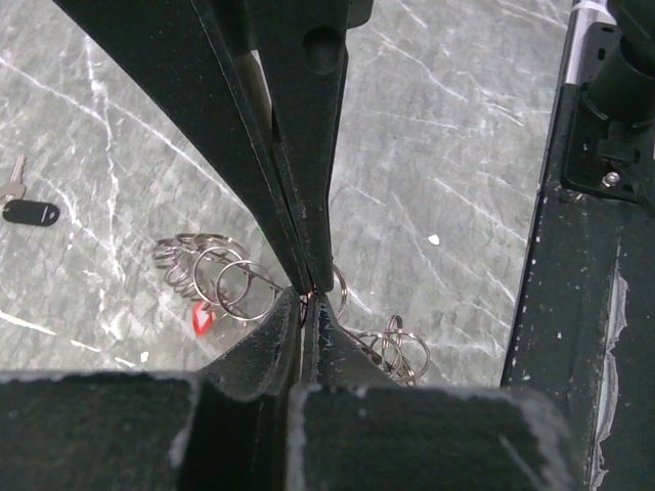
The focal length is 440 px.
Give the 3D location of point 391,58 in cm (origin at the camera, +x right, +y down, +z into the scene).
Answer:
(6.4, -18.8, 44.4)

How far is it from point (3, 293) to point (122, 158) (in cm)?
15.0

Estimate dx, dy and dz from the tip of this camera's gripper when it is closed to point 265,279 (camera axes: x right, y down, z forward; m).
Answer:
(-0.043, 0.009, 0.202)

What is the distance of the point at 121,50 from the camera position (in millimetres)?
75

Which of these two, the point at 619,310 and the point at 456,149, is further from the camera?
the point at 456,149

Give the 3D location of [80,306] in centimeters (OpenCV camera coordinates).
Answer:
(-19.7, 4.9, 35.0)

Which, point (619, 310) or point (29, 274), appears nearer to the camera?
point (619, 310)

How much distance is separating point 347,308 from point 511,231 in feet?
0.49

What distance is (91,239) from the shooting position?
0.37 metres

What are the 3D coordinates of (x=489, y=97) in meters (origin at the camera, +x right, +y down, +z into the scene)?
(0.154, -0.141, 0.420)

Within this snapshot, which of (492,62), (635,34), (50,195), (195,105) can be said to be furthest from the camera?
(492,62)

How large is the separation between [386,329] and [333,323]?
0.23m

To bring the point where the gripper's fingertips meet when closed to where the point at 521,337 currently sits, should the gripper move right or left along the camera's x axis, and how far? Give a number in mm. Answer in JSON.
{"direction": "right", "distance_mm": 151}

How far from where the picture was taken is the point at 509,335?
12.97 inches

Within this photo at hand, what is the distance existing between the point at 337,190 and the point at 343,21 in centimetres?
30.6

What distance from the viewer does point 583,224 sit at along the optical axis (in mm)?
362

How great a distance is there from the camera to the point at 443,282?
1.140 feet

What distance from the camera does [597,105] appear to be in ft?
1.27

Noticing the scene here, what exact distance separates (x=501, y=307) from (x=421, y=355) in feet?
0.24

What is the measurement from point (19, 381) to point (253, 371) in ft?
0.16

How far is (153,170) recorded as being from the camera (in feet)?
1.31

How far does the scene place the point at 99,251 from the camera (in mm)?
369

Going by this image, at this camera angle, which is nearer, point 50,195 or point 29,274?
point 29,274

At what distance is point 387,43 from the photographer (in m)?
0.45

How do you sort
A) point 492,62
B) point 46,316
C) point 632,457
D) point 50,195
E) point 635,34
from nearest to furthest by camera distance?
point 632,457
point 635,34
point 46,316
point 50,195
point 492,62

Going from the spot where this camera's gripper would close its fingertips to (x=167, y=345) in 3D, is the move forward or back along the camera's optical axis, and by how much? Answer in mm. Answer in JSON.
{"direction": "forward", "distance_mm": 186}

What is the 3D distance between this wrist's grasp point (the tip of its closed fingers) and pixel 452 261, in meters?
0.23
